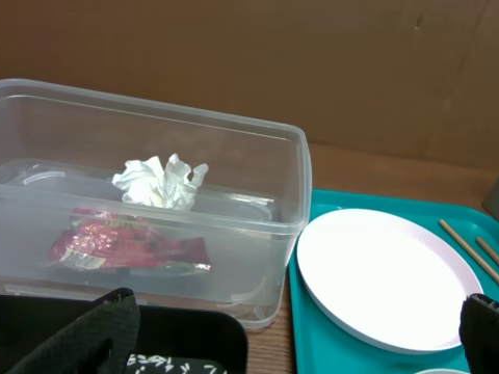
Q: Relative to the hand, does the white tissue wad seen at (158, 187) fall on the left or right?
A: left
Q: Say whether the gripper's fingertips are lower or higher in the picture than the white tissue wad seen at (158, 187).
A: lower
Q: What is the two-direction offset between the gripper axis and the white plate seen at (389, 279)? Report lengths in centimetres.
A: right 9 centimetres, then down 16 centimetres
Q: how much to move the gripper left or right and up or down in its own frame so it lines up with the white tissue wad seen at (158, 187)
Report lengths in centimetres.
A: left 14 centimetres, then down 7 centimetres
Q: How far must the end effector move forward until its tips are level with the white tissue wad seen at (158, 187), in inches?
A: 9 inches
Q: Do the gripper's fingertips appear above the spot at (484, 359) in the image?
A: yes
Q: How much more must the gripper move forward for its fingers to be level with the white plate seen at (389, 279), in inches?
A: 8 inches
